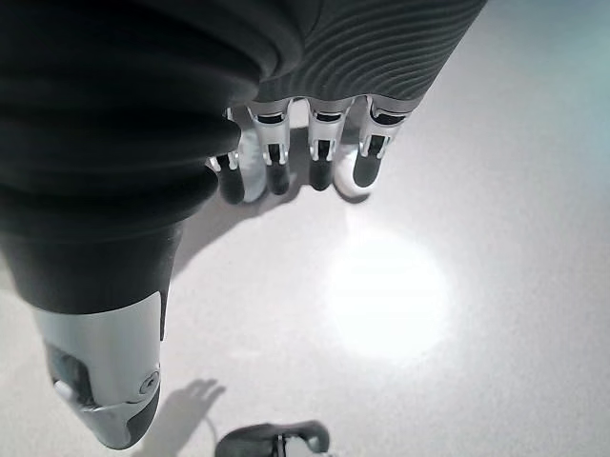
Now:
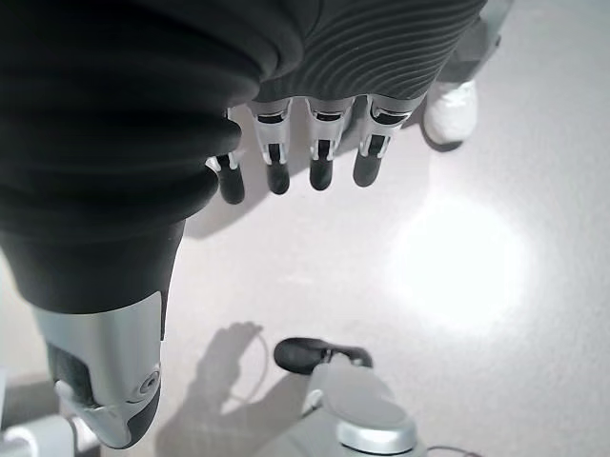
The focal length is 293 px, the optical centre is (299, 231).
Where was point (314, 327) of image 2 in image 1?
[260, 409]
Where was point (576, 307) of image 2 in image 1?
[494, 330]
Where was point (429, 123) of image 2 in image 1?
[339, 179]
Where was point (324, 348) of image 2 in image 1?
[275, 435]
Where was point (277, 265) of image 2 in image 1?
[208, 345]
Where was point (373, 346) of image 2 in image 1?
[325, 416]
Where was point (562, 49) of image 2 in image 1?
[431, 112]
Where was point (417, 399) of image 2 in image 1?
out of view
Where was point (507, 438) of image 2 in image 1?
out of view
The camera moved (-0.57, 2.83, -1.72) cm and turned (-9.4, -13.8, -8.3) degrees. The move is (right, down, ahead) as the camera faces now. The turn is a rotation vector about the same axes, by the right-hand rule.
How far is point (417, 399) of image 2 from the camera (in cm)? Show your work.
Match in image 1: out of view, so can't triangulate
Depth by eye ≈ 48.9 cm
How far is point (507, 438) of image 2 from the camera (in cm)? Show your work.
Match in image 1: out of view, so can't triangulate
Depth by eye ≈ 45.5 cm
